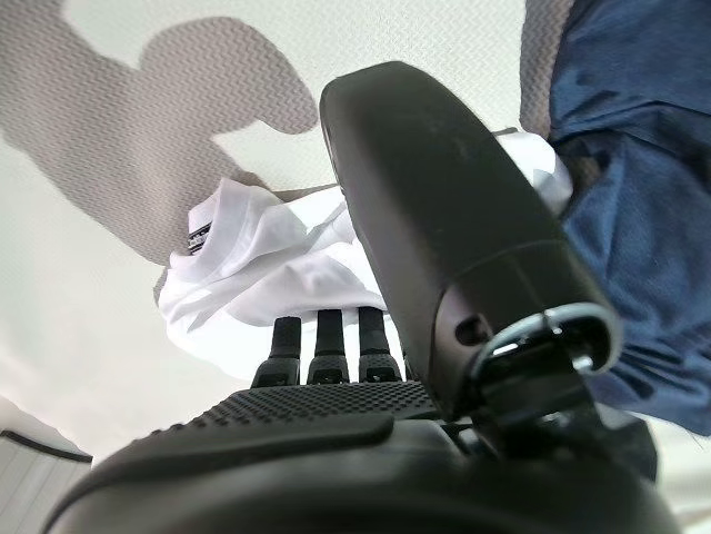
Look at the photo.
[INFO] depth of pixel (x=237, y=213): 16 cm
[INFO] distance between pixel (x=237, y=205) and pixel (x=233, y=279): 4 cm
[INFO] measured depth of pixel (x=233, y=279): 17 cm
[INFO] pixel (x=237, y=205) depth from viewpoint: 16 cm
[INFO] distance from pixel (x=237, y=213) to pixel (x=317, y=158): 5 cm
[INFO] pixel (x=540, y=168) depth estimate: 16 cm
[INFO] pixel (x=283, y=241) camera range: 17 cm
